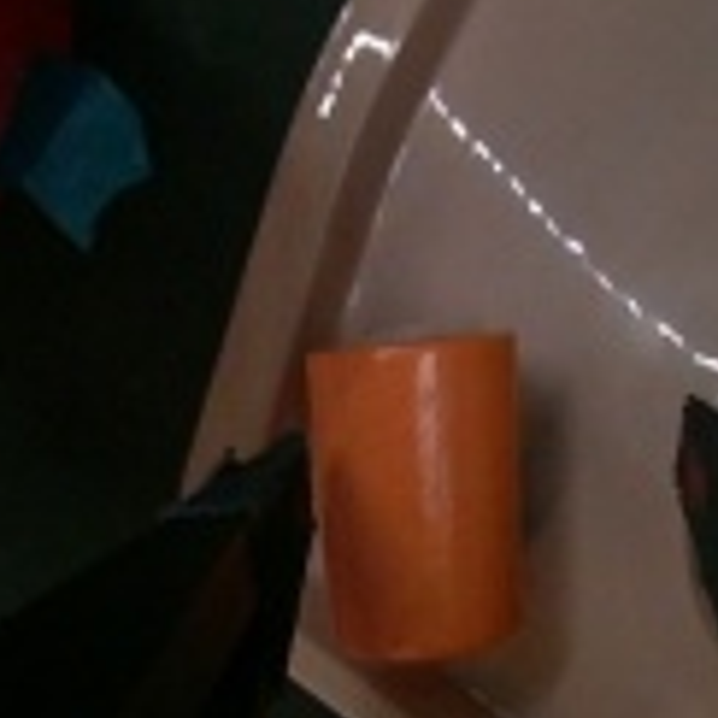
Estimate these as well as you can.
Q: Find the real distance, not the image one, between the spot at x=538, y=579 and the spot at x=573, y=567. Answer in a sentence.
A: A string stretched from the spot at x=538, y=579 to the spot at x=573, y=567 would measure 7 mm.
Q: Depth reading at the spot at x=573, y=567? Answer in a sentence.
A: The distance from the camera to the spot at x=573, y=567 is 166 mm.
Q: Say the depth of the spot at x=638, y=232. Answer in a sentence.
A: The range from the camera to the spot at x=638, y=232 is 167 mm.
